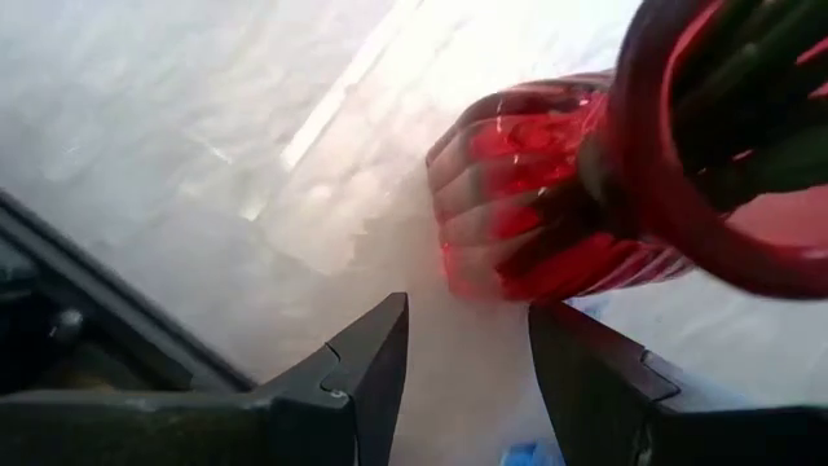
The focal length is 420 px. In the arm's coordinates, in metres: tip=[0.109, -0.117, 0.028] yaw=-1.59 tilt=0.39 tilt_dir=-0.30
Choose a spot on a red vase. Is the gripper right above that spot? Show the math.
Red vase: at (544, 206)
Where the gripper would land: (432, 292)
Offset right in the picture ≈ 0.014 m
Offset up in the picture ≈ 0.024 m
Picture right, in the arm's axes = (cos(yaw), sin(yaw)) = (cos(-1.59), sin(-1.59)) = (-0.019, -1.000)
Picture up, in the arm's axes = (-sin(yaw), cos(yaw)) = (1.000, -0.019)
Move = offset right * picture right + offset up * picture up = 0.014 * (-0.019, -1.000) + 0.024 * (1.000, -0.019) = (0.024, -0.014) m
Goal = tip + move = (0.109, -0.117) + (0.024, -0.014) = (0.133, -0.131) m
Distance to move = sqrt(0.024^2 + (-0.014)^2) = 0.028 m
Lined up (within 0.02 m)? 0.028 >= 0.02, so no
